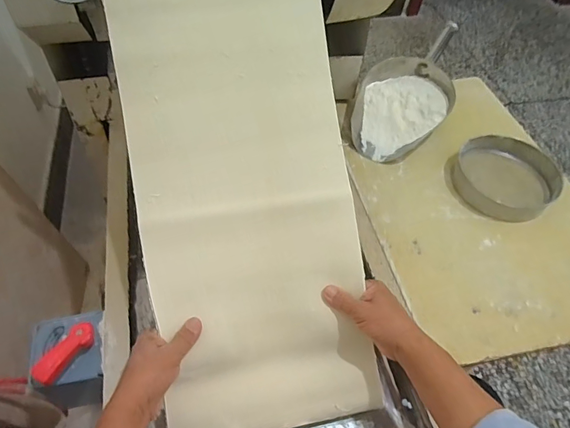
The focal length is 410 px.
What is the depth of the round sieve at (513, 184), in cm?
73.4
